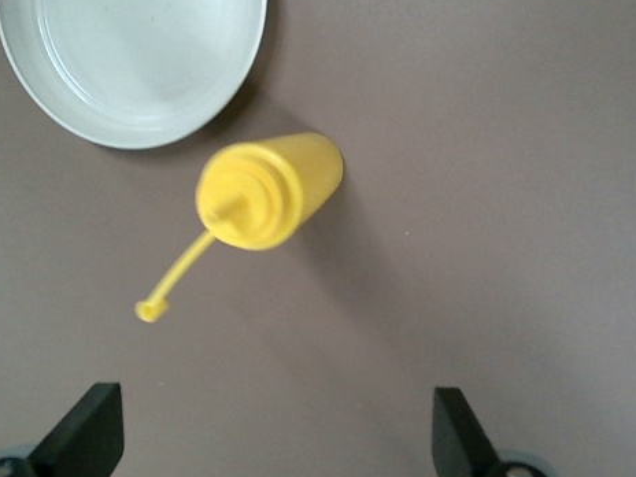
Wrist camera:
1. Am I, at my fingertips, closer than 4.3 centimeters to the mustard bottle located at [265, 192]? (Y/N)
N
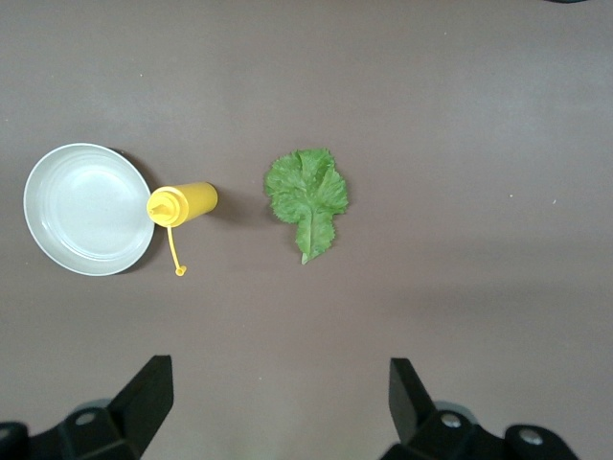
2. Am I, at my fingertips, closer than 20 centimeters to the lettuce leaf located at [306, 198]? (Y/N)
N
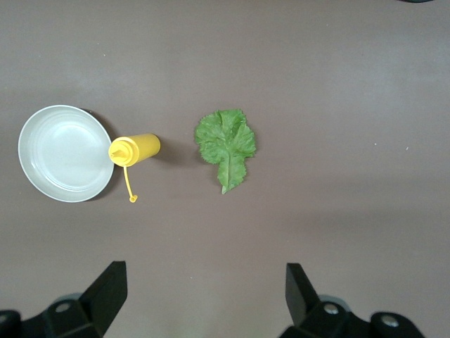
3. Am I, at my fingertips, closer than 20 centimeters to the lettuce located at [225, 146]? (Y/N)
N
